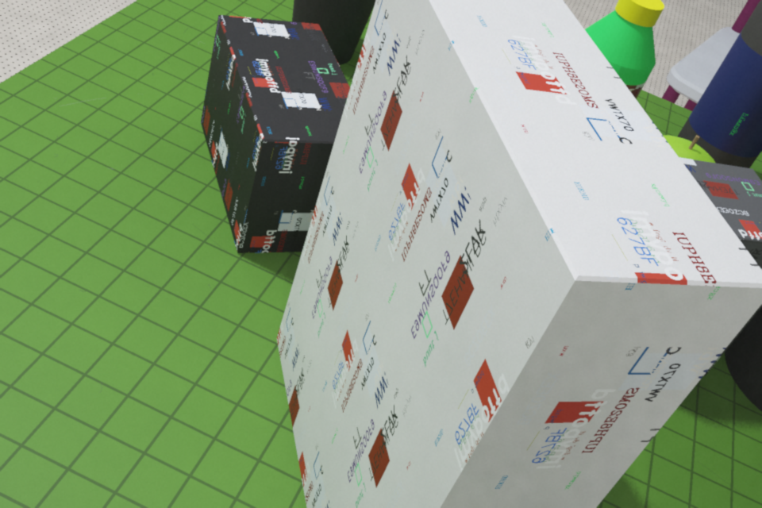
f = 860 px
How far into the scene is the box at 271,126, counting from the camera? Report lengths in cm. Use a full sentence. The depth of the box at 271,126 is 44.1 centimetres.
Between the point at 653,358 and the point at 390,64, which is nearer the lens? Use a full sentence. Looking at the point at 390,64 and the point at 653,358, the camera sits closer to the point at 653,358.
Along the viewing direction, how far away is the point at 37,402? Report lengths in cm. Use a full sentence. The range from the camera to the point at 37,402 is 37.9 centimetres.
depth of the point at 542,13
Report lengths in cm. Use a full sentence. In camera coordinates, the point at 542,13 has a depth of 28.7 centimetres.
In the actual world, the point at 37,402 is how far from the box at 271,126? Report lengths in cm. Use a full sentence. In the real scene, the point at 37,402 and the box at 271,126 are separated by 17.3 centimetres, point to point.
